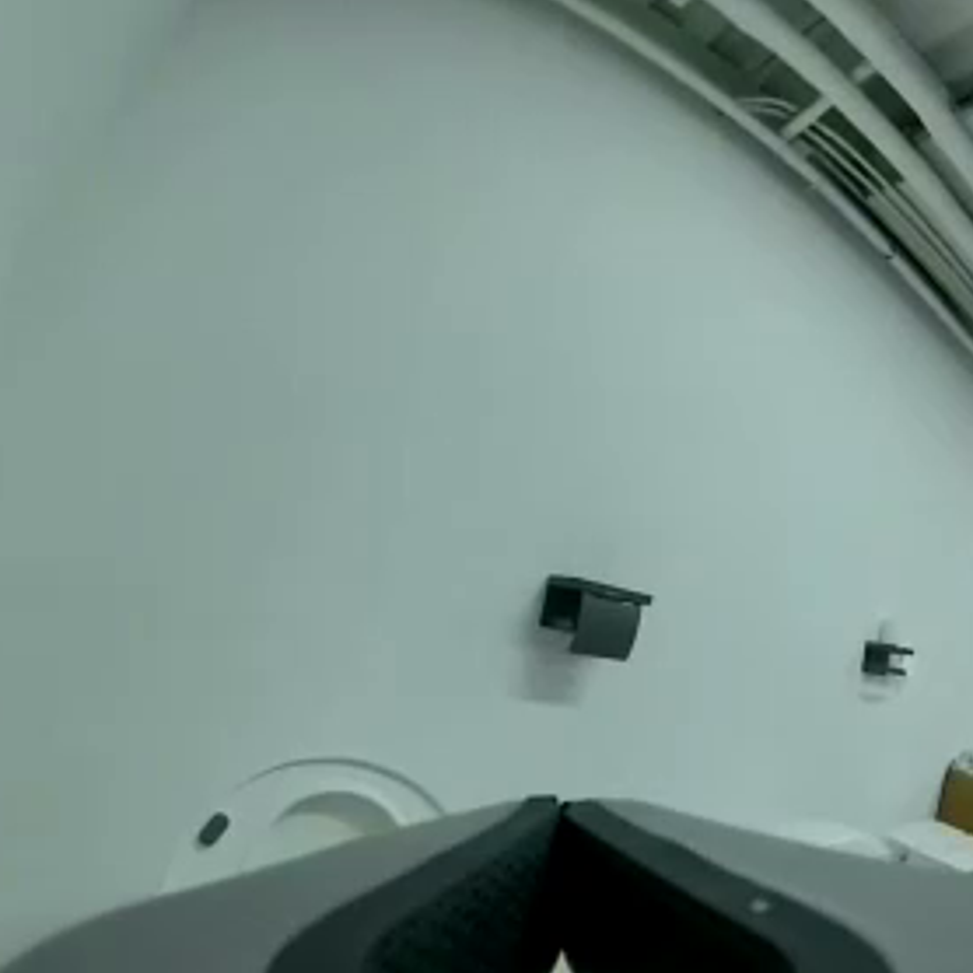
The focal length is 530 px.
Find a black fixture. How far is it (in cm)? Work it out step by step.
Position in the image: (600, 614)
Edges: (544, 606), (636, 629)
Apparent size = sqrt((636 - 544)^2 + (629 - 606)^2) = 95 px
Actual size: about 17.0 cm
Depth = focal length * actual size / apparent size = 530 * 17.0 / 95 = 94.8 cm
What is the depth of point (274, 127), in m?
0.734
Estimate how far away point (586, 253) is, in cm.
103.2
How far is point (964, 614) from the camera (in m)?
1.819
